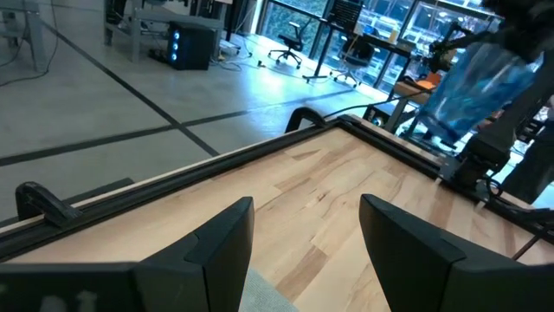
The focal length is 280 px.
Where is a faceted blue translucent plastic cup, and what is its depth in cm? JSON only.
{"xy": [491, 74], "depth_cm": 34.8}
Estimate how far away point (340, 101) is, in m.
3.962
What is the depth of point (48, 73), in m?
2.313
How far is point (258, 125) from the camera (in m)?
2.608
